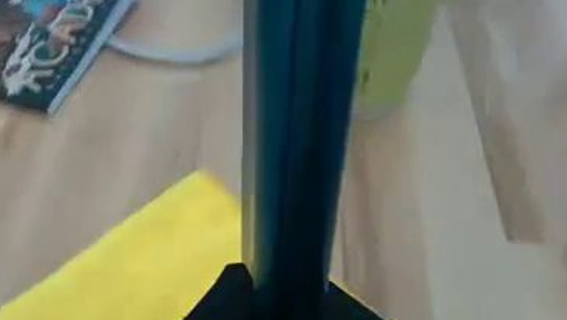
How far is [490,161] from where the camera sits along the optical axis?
1.079 feet

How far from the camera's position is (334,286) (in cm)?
9.3

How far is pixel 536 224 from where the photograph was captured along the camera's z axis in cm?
29.8

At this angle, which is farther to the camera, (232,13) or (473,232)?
(232,13)

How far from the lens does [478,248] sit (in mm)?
283

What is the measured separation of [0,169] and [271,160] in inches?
10.99

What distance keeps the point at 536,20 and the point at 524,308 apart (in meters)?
0.28

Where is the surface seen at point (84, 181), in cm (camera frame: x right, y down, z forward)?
(-11.9, 1.3, 28.7)

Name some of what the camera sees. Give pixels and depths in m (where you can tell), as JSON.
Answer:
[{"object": "cloth", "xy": [118, 294]}, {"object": "tablet", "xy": [294, 108], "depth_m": 0.061}]

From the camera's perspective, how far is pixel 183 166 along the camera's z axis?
0.30m

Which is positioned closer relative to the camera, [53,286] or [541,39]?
[53,286]

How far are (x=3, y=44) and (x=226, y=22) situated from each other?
168 mm

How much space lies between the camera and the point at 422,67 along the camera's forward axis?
0.39 meters

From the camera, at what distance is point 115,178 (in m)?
0.29

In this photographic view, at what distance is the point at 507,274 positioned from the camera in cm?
27.3

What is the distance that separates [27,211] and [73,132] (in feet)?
0.21

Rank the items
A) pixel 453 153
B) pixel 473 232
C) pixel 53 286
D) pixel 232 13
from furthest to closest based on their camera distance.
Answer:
pixel 232 13, pixel 453 153, pixel 473 232, pixel 53 286

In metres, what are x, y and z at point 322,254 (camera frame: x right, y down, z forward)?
(0.005, 0.013, 0.071)
